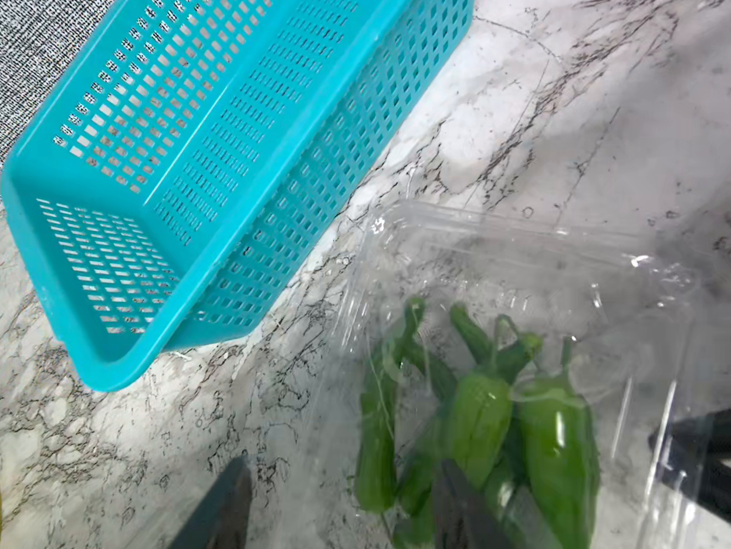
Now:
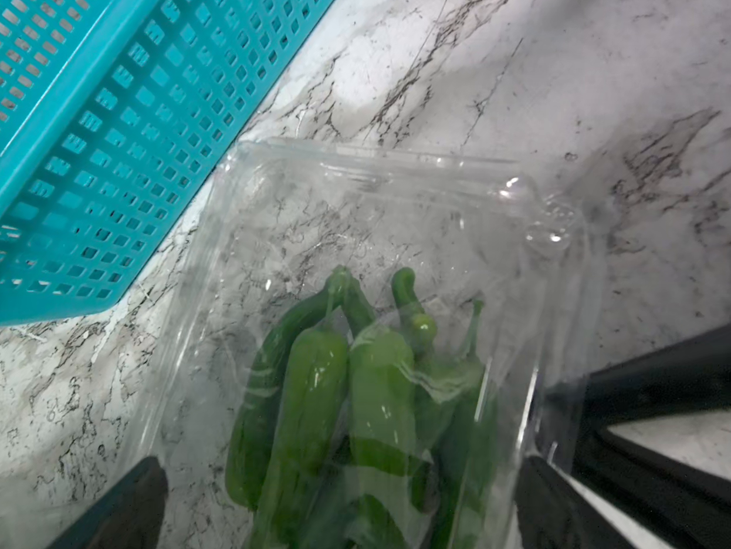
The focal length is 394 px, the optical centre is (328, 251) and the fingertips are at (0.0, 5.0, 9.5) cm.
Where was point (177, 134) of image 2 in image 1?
[318, 194]
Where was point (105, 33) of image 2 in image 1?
[296, 133]
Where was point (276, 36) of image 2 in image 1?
[394, 109]
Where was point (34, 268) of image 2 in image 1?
[216, 303]
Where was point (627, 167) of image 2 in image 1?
[729, 225]
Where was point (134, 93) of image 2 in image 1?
[301, 170]
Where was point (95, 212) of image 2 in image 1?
[259, 259]
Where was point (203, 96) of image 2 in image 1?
[339, 163]
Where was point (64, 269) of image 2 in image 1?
[231, 304]
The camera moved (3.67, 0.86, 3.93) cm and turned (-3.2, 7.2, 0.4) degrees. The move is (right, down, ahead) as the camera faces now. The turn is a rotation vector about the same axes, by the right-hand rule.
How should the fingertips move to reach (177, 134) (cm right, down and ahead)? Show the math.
Match in image 1: (318, 194)
Lens distortion: small
With the camera's turn undone = (318, 194) rotated by (3.2, -7.2, -0.4) degrees = (267, 171)
Parallax in x = 267 - 177 = 90 px
Pixels from centre = 267 - 328 = -61 px
Depth = (focal length · move right - pixels from centre · move ahead) / parallax = (394 · 3.67 - (-61) · 3.93) / 90 = (1445.98 - (-239.73)) / 90 = 1685.71 / 90 = 18.7 cm
Right of the camera ≈ -7.2 cm
Down from the camera ≈ -5.2 cm
Offset = (right, down, depth) - fingertips = (-7.2, -5.2, 18.7) - (0.0, 5.0, 9.5) = (-7.2, -10.2, 9.2) cm
Between the fingers? no
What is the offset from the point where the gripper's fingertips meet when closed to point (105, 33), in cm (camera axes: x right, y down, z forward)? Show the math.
Match in image 1: (296, 133)
Lens distortion: small
With the camera's turn undone = (296, 133) rotated by (3.2, -7.2, -0.4) degrees = (243, 106)
Parallax in x = 243 - 105 = 138 px
Pixels from centre = 243 - 328 = -85 px
Depth = (focal length · move right - pixels from centre · move ahead) / parallax = (394 · 3.67 - (-85) · 3.93) / 138 = (1445.98 - (-334.05)) / 138 = 1780.03 / 138 = 12.9 cm
Right of the camera ≈ -7.3 cm
Down from the camera ≈ -6.7 cm
Offset = (right, down, depth) - fingertips = (-7.3, -6.7, 12.9) - (0.0, 5.0, 9.5) = (-7.3, -11.7, 3.4) cm
Between the fingers? no
